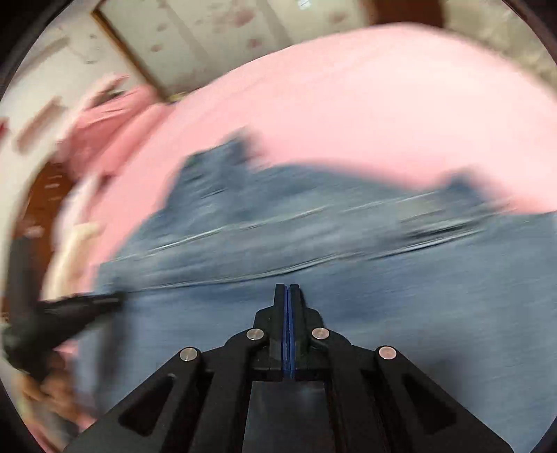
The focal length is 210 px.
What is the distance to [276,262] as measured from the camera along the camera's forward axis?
5.09 inches

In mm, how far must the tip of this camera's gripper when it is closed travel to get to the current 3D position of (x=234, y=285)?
34

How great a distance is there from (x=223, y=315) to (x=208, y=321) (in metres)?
0.013

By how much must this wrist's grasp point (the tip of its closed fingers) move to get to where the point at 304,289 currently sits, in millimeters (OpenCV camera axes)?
(9, -9, -11)

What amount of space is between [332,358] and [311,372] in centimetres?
1.0

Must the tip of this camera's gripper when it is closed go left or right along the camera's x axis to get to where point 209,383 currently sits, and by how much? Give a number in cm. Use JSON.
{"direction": "left", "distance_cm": 2.9}

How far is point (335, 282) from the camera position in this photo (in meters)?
0.114

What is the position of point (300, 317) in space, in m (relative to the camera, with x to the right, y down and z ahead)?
(0.007, 0.035, 0.092)

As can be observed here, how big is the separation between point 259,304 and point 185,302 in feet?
0.190

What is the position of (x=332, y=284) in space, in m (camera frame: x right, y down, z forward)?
(0.025, 0.024, 0.114)

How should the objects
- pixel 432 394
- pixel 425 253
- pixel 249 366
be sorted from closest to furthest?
pixel 432 394, pixel 249 366, pixel 425 253

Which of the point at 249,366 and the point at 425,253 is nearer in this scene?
the point at 249,366

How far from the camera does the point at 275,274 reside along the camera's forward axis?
12.7 centimetres

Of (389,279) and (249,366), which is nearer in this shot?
(249,366)

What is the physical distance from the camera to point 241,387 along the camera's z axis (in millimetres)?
53

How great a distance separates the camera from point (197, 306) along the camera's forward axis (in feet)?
0.433

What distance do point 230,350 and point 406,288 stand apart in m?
0.089

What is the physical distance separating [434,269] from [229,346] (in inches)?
4.18

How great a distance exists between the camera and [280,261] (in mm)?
129

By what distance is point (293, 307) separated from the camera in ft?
0.326

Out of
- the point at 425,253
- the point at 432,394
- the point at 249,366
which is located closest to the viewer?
the point at 432,394

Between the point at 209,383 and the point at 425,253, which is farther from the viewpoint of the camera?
the point at 425,253

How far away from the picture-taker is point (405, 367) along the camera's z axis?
0.187 feet

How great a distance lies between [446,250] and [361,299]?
5.7 centimetres

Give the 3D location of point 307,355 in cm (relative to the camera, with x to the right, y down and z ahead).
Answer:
(0.8, 4.3, 7.2)

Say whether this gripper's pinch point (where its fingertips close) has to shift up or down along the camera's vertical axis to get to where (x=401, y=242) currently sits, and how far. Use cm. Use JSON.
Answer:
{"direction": "up", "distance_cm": 3.5}

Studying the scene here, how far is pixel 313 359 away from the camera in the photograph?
7.0 cm
